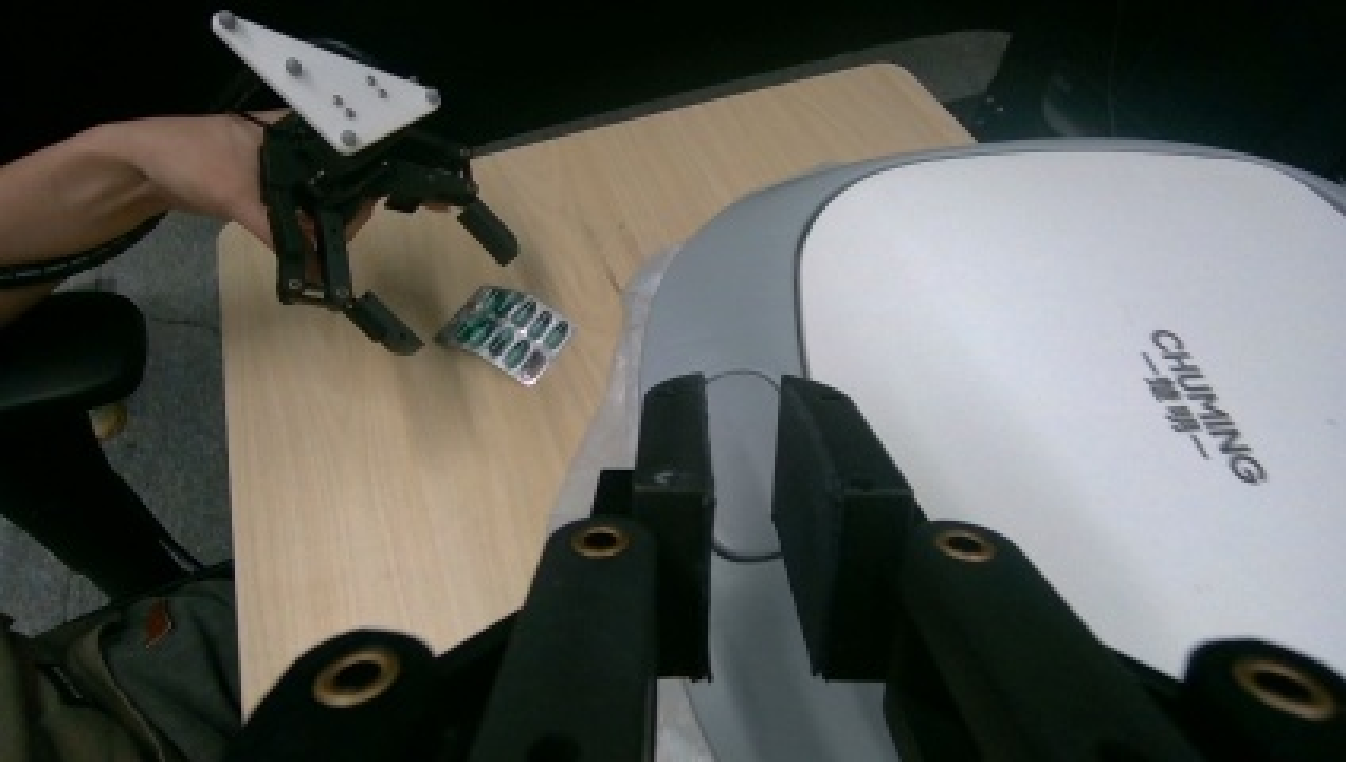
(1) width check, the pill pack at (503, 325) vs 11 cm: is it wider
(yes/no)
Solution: no
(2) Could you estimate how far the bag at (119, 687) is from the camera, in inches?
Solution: 16.4 in
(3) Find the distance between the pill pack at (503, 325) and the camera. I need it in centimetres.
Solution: 45.6 cm
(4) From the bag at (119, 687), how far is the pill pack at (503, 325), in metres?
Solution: 0.319 m
